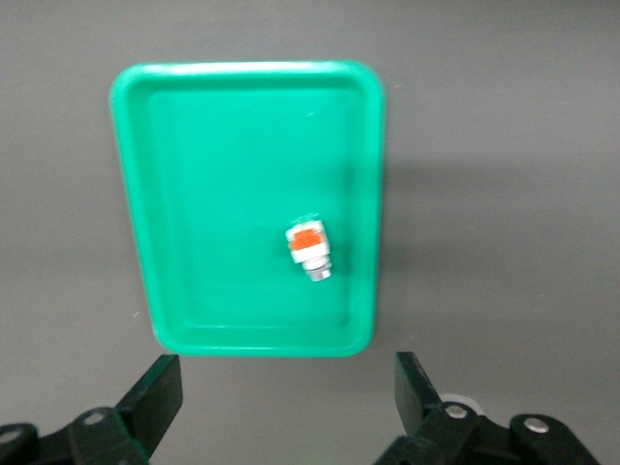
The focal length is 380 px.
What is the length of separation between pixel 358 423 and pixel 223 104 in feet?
1.511

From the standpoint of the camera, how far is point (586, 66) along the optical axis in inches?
14.33

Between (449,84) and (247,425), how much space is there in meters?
0.517

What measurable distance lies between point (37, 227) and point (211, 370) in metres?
0.281

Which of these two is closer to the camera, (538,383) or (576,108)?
(576,108)

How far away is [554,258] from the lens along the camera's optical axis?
43.5 cm

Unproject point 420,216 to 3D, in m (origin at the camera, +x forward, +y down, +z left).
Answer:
(0.423, -0.023, -0.122)

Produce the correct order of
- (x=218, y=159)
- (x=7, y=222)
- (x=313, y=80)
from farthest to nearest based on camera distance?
(x=7, y=222)
(x=218, y=159)
(x=313, y=80)

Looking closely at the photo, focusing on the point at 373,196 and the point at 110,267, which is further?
the point at 110,267

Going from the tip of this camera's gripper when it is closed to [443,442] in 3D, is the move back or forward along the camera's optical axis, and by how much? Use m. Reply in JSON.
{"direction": "back", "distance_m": 0.072}

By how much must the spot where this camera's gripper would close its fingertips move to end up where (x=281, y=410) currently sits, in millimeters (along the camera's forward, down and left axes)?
(368, 185, 35)

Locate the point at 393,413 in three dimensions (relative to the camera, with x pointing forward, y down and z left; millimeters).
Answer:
(527, 249, -114)

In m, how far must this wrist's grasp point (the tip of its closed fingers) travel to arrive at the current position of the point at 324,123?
0.290

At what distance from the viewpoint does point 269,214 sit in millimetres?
428

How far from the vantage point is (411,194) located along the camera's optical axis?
0.414 metres

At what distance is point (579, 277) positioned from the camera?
44.3 cm

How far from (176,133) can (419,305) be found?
0.346 m

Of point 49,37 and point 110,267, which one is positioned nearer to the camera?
point 49,37

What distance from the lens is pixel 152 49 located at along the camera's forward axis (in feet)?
1.217

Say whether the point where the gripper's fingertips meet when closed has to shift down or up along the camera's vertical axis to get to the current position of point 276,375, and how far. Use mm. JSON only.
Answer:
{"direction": "down", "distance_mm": 127}

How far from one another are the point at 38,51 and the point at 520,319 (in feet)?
2.022

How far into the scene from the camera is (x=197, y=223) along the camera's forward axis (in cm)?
43.5

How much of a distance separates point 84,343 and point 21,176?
0.228 meters

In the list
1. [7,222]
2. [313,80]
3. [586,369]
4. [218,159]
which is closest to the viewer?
[313,80]

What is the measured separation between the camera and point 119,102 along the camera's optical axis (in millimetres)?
364

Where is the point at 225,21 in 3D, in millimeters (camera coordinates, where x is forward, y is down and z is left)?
(360, -208, 85)

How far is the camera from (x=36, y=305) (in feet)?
1.588
